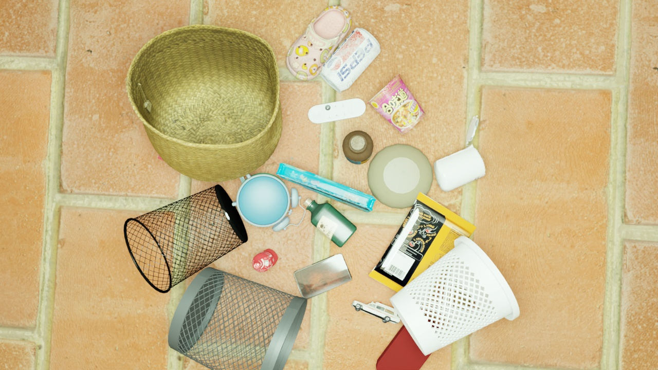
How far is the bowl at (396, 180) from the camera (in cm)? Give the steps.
Endpoints: (367, 176), (433, 176)
True span ≈ 15.0 cm
Apparent span = 433 - 367 = 66 px
Focal length ≈ 470 px
Depth = focal length * true span / apparent span = 470 * 15.0 / 66 = 106.8 cm
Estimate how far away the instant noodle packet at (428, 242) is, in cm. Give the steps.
Endpoints: (447, 208), (397, 291)
True span ≈ 22.0 cm
Apparent span = sqrt((447 - 397)^2 + (291 - 208)^2) = 97 px
Depth = focal length * true span / apparent span = 470 * 22.0 / 97 = 106.6 cm
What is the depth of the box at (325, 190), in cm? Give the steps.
Endpoints: (277, 169), (373, 205)
True span ≈ 23.2 cm
Apparent span = sqrt((373 - 277)^2 + (205 - 169)^2) = 103 px
Depth = focal length * true span / apparent span = 470 * 23.2 / 103 = 105.9 cm
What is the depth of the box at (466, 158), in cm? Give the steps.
Endpoints: (477, 116), (443, 190)
True span ≈ 18.3 cm
Apparent span = sqrt((477 - 443)^2 + (190 - 116)^2) = 81 px
Depth = focal length * true span / apparent span = 470 * 18.3 / 81 = 106.2 cm
